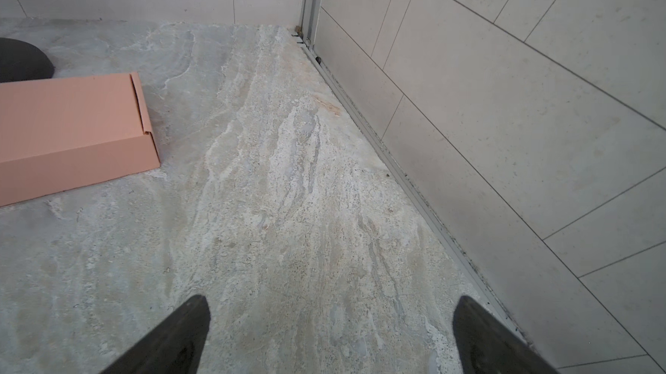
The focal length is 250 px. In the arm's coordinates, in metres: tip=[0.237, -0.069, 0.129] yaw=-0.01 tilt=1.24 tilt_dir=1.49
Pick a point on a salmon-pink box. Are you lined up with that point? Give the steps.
Salmon-pink box: pixel (66, 132)
Spot straight below the gripper: (287, 367)
Offset right in the picture ~ -0.207 m
Offset up in the picture ~ 0.146 m
Picture right, in the arm's axes = (cos(yaw), sin(yaw)) = (cos(-0.01), sin(-0.01)) = (1.000, -0.010)
Picture up, in the arm's axes = (-sin(yaw), cos(yaw)) = (0.010, 1.000)
Move = offset right * picture right + offset up * picture up = -0.207 * (1.000, -0.010) + 0.146 * (0.010, 1.000) = (-0.206, 0.148) m
New position = tip + move = (0.237, -0.069) + (-0.206, 0.148) = (0.031, 0.079) m
Distance to move = sqrt((-0.206)**2 + 0.148**2) = 0.254 m
Lined up (within 0.02 m)? 0.254 >= 0.02, so no
